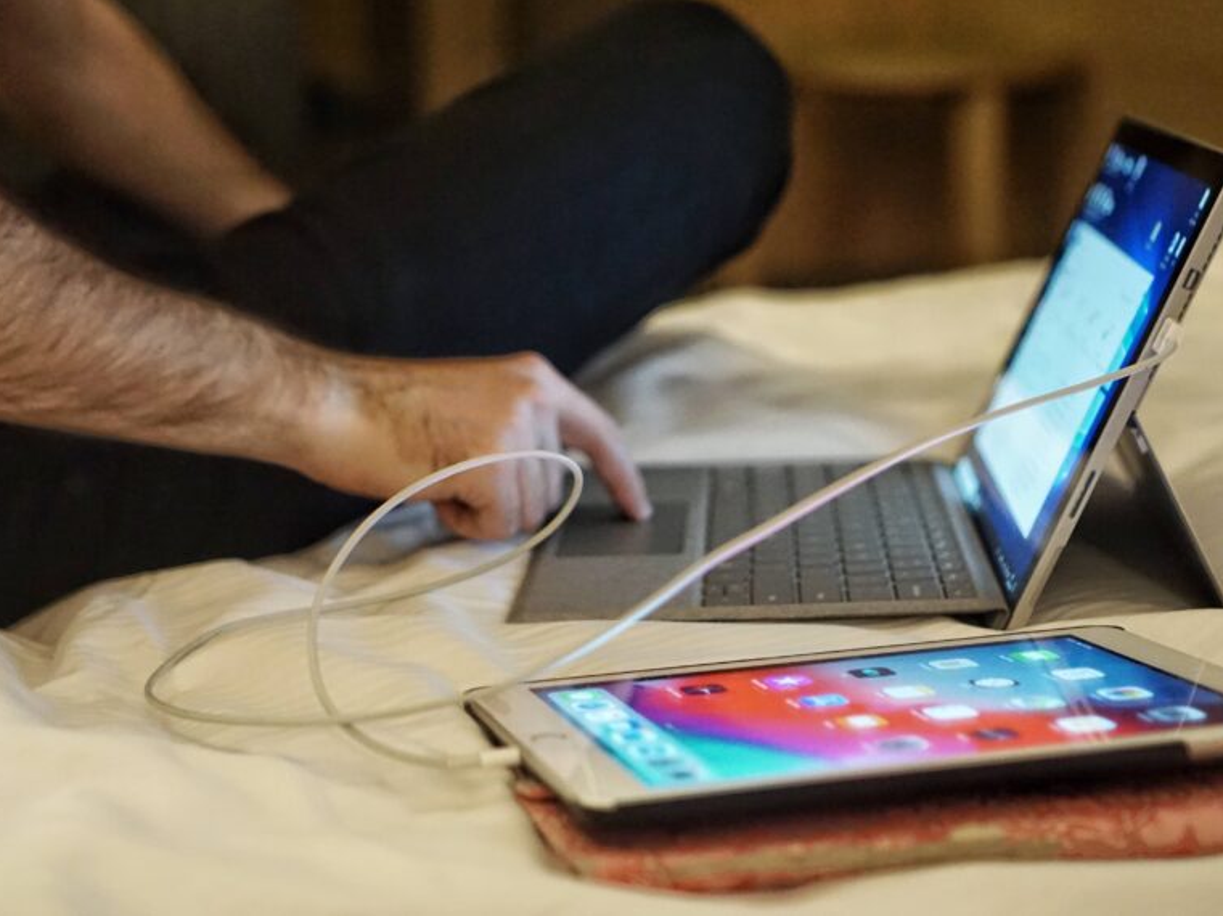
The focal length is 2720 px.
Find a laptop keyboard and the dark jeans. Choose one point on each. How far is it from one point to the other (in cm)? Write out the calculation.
Laptop keyboard: pixel (834, 540), depth ≈ 108.7 cm
Dark jeans: pixel (402, 283), depth ≈ 121.7 cm
Offset across the image ≈ 21.2 cm
Depth offset = 121.7 − 108.7 = 13.0 cm
Total distance = √(offset across the image² + depth offset²) = √(21.2² + 13.0²) = 24.9 cm
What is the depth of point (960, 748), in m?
0.816
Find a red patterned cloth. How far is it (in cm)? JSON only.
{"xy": [982, 830], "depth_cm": 80.6}
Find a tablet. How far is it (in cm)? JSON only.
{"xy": [887, 725], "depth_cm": 83.6}
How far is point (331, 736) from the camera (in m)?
0.898
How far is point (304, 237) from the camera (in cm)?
122.9
